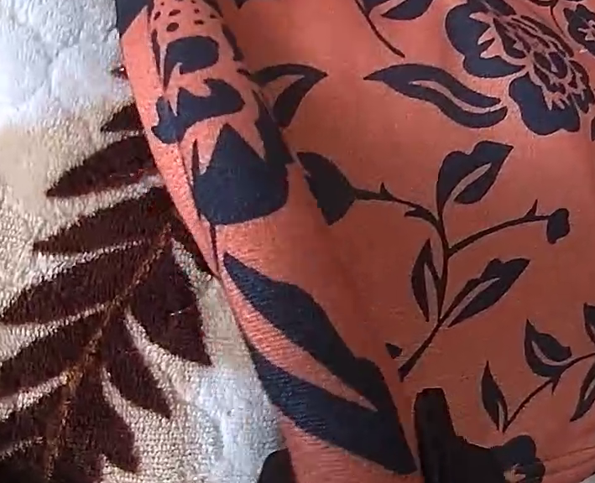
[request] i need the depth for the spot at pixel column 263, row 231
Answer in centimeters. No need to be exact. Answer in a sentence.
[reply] Along the camera's viewing axis, the spot at pixel column 263, row 231 is 8 cm out.
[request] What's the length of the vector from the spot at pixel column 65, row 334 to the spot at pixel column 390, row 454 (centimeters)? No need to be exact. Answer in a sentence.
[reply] In the real scene, the spot at pixel column 65, row 334 and the spot at pixel column 390, row 454 are separated by 8 cm, point to point.
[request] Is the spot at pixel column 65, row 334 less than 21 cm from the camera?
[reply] Yes.
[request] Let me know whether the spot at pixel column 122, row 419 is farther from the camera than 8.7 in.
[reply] No.
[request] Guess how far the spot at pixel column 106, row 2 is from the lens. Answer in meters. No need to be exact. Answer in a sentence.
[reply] From the viewpoint of this photo, the spot at pixel column 106, row 2 is 0.12 m away.
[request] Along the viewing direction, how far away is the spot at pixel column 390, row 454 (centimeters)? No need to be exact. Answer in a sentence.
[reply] The z-distance from the camera to the spot at pixel column 390, row 454 is 8 cm.
